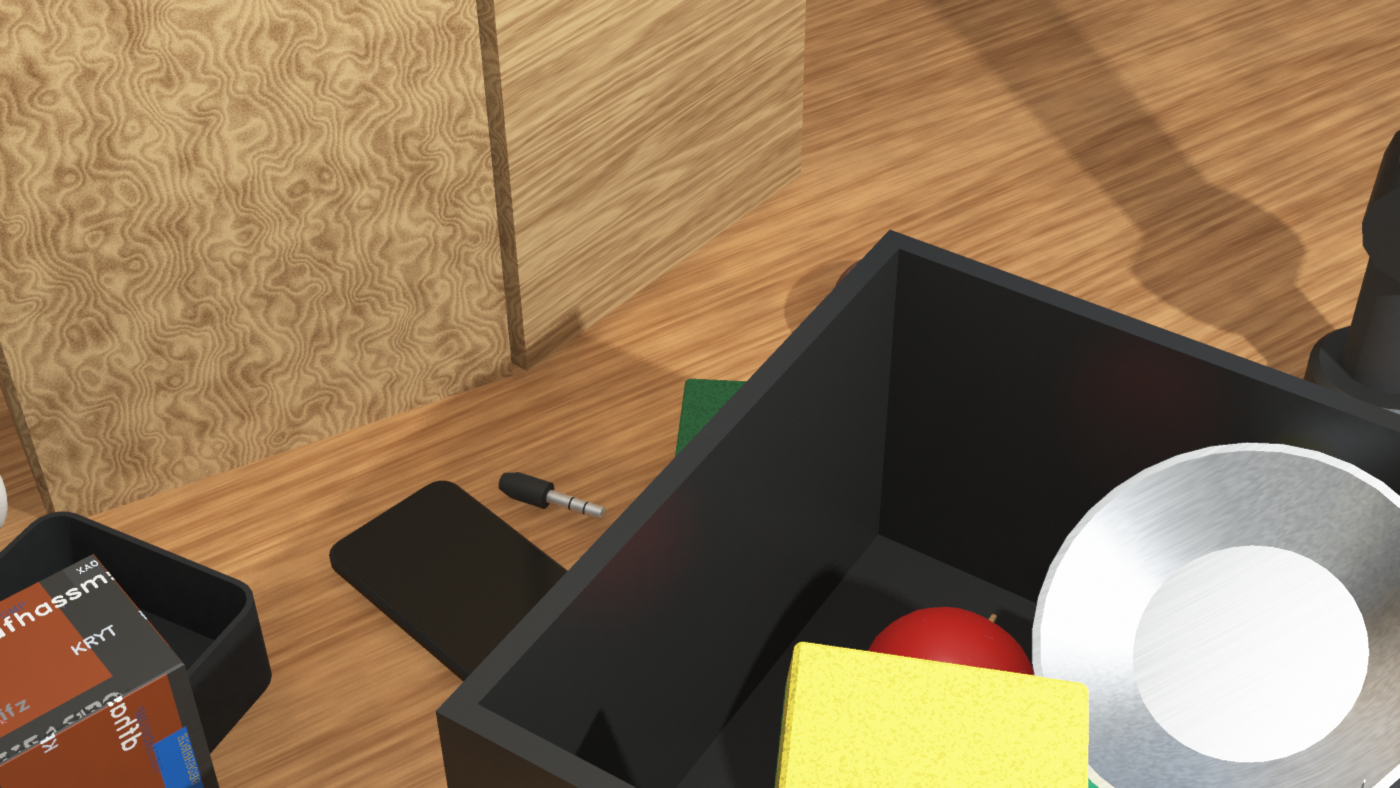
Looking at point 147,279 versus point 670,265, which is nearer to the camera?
point 147,279

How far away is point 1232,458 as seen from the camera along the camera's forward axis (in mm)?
692

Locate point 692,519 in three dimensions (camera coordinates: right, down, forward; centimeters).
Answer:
(-0.3, 4.6, 71.9)

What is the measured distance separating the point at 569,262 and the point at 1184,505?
38.9 cm

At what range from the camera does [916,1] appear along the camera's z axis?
4.182ft

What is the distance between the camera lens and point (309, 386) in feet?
3.10

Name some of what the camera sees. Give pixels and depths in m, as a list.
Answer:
- plate (1233, 623): 0.681 m

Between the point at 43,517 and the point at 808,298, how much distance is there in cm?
40.7

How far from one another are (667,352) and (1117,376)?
30.2cm

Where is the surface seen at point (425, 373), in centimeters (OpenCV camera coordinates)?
(-13.6, -1.0, 97.3)

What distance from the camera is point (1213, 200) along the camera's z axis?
1108 millimetres

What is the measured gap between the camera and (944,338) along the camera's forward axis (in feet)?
2.67

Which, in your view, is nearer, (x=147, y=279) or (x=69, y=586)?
(x=69, y=586)

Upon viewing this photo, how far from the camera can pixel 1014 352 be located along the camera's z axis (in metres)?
0.80

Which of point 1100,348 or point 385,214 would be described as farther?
point 385,214

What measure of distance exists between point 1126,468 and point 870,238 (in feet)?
1.04

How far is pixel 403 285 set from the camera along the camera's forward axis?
0.93 meters

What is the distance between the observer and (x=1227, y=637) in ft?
2.23
